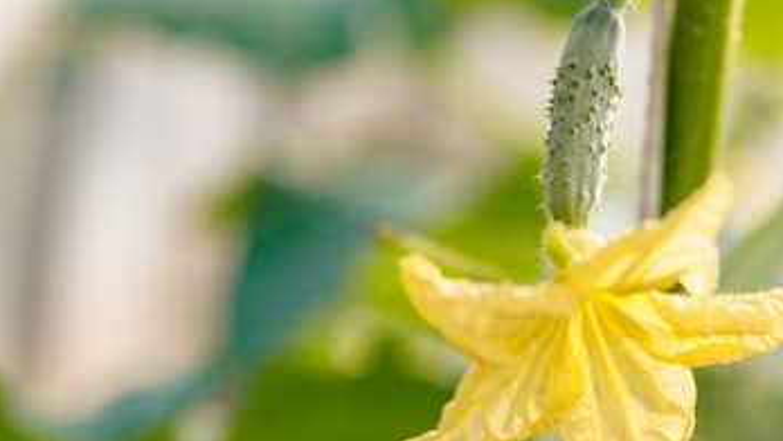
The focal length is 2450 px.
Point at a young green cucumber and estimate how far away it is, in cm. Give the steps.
Pixel: (583, 115)
Endpoints: (568, 226), (599, 3)
Size in pixels = √((599 - 568)² + (226 - 3)²) = 225 px
Real size ≈ 2.3 cm
Distance from the camera = focal length × real size / size in pixels = 2450 × 2.3 / 225 = 25.0 cm
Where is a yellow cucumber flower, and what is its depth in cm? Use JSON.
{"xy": [599, 347], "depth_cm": 25.0}
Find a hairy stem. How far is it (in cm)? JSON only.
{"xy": [703, 50], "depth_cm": 29.4}
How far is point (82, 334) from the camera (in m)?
0.870
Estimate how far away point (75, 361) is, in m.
0.867
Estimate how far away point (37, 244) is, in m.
0.848
